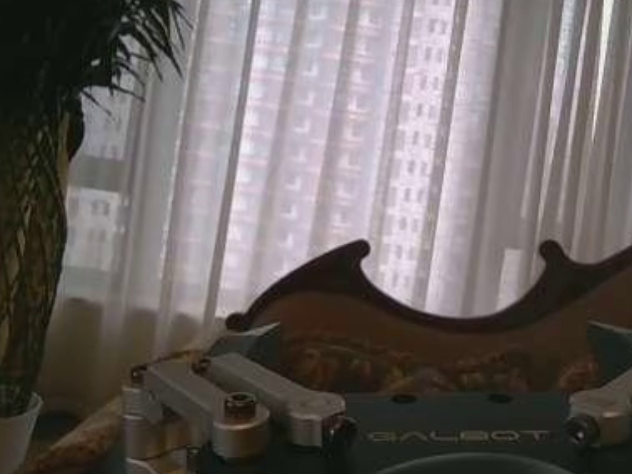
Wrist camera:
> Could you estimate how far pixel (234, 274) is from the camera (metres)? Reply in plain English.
Pixel (234, 274) lies at roughly 2.54m from the camera.
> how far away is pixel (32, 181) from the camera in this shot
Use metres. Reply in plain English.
The depth at pixel (32, 181) is 1.94m.
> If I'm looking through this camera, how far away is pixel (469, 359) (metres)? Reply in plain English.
From the look of it, pixel (469, 359) is 1.71m from the camera.
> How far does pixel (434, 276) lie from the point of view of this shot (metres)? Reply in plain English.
The distance between the camera and pixel (434, 276) comes out to 2.46m.
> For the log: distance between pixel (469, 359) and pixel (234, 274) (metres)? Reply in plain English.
The distance separating pixel (469, 359) and pixel (234, 274) is roughly 1.10m.
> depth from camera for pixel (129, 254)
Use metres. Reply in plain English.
The distance between the camera and pixel (129, 254) comes out to 2.59m.
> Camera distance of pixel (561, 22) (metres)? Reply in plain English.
Along the camera's viewing axis, pixel (561, 22) is 2.36m out.
